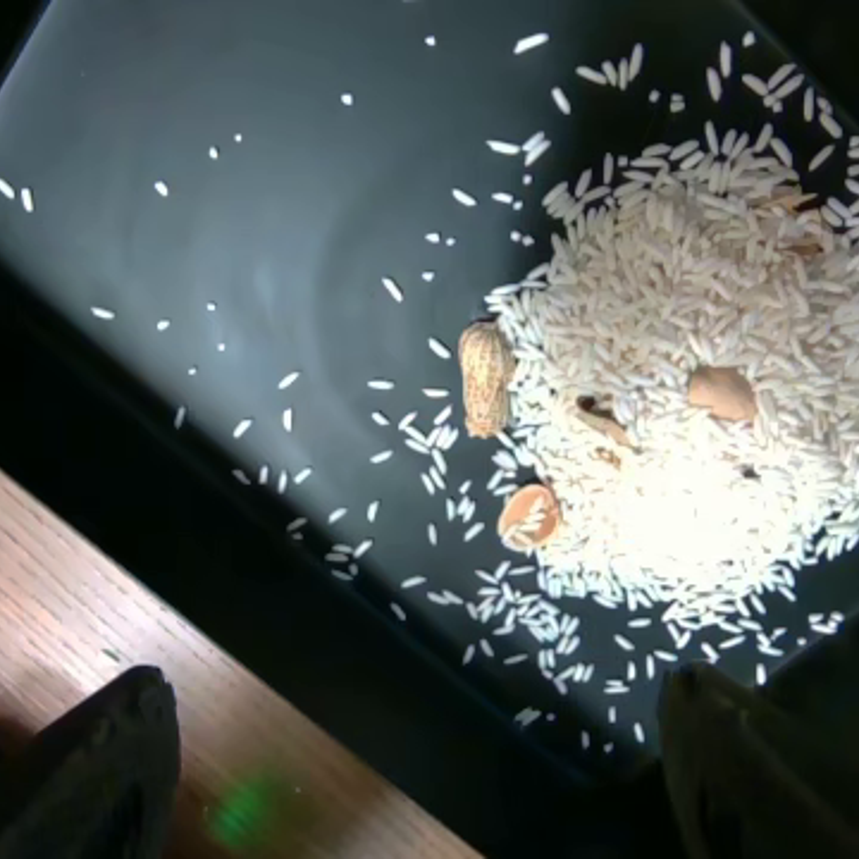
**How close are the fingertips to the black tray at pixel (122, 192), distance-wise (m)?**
0.148m, roughly.

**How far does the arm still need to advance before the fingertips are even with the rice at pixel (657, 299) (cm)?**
9.8cm in the pointing direction.

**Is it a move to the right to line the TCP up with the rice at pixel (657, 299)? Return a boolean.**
True

